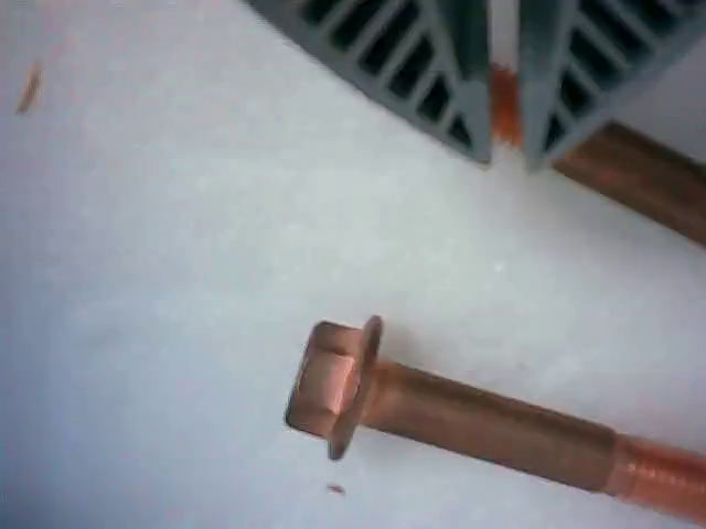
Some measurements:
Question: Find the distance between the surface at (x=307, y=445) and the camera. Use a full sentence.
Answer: The distance from the camera to the surface at (x=307, y=445) is 157 mm.

